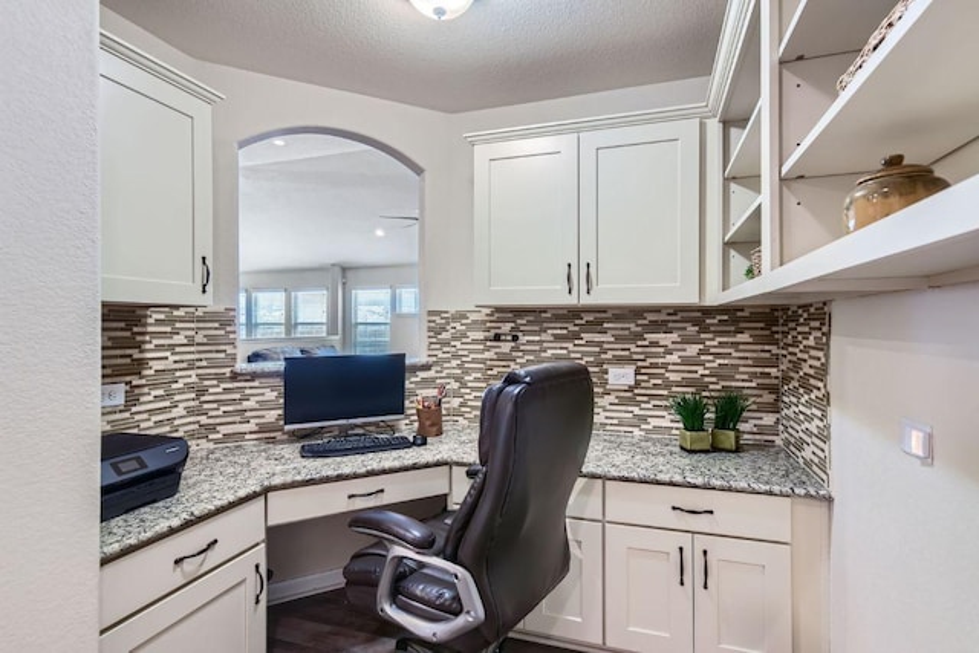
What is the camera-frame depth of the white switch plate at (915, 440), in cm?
113.4
